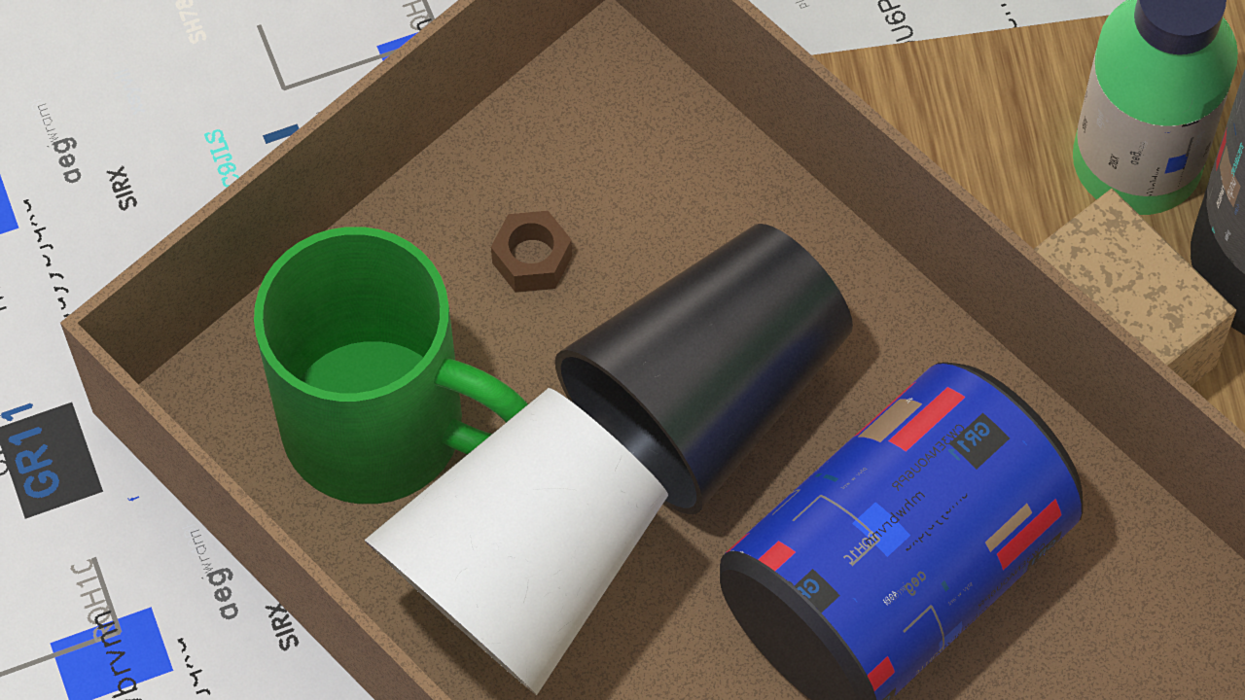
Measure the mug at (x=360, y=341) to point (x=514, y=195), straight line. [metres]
about 0.083 metres
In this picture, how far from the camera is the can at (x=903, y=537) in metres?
about 1.093 metres
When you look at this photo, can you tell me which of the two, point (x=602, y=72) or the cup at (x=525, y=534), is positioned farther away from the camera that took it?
point (x=602, y=72)
